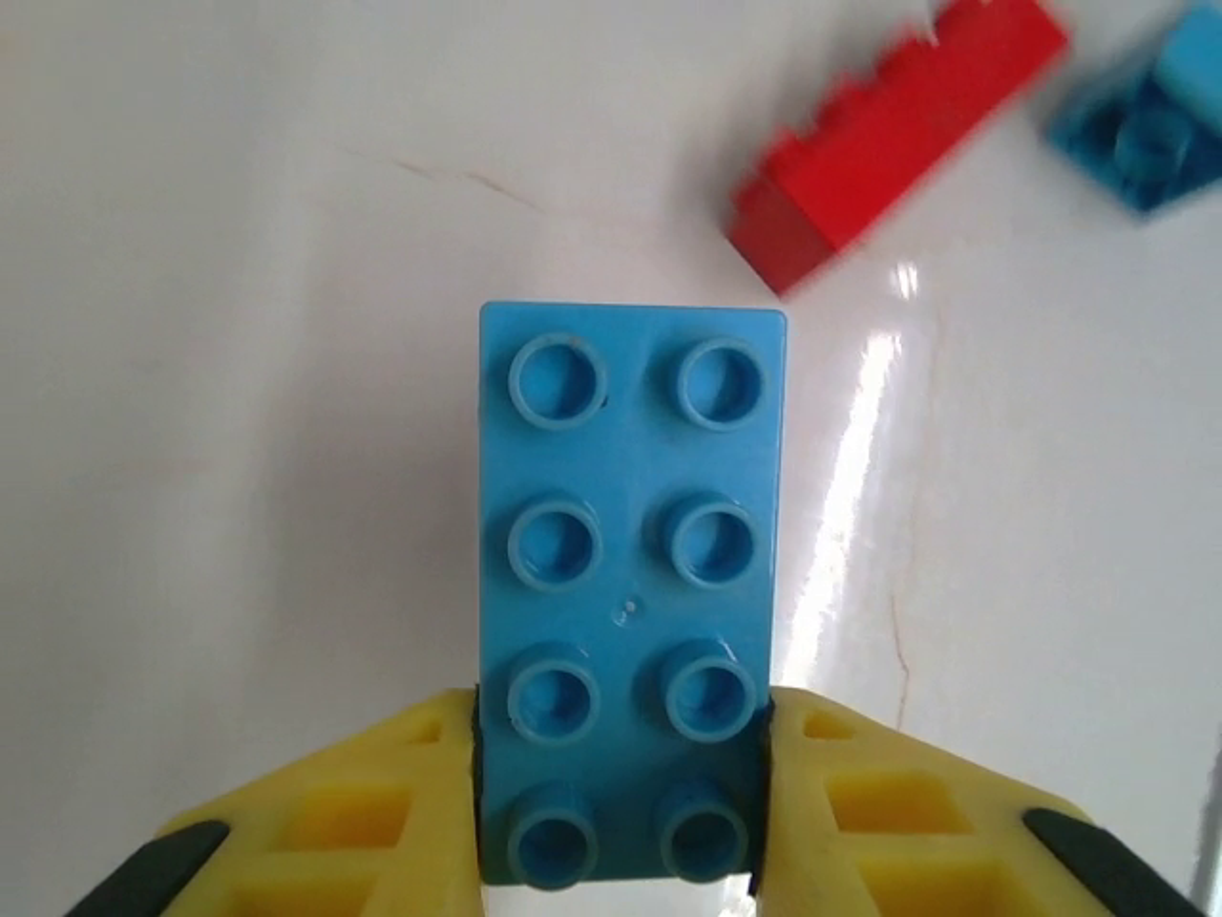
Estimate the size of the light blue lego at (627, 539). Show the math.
True size ≈ 6.0 cm
Endpoints: (620, 877), (633, 308)
Size in pixels = √((633 − 620)² + (877 − 308)²) = 569 px
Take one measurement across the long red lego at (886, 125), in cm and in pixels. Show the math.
True size ≈ 2.3 cm
Endpoints: (845, 79), (928, 171)
Size in pixels = √((928 − 845)² + (171 − 79)²) = 124 px
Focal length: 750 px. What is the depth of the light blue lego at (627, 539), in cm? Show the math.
Depth = focal length × true size / size in pixels = 750 × 6.0 / 569 = 7.9 cm
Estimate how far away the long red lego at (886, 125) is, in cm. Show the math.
Depth = focal length × true size / size in pixels = 750 × 2.3 / 124 = 13.9 cm
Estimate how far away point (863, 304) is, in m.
0.163
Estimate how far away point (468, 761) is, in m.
0.074
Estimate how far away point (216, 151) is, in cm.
14.8
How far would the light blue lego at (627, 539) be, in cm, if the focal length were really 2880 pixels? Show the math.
Depth = focal length × true size / size in pixels = 2880 × 6.0 / 569 = 30.4 cm
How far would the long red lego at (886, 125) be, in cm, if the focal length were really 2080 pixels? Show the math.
Depth = focal length × true size / size in pixels = 2080 × 2.3 / 124 = 38.6 cm
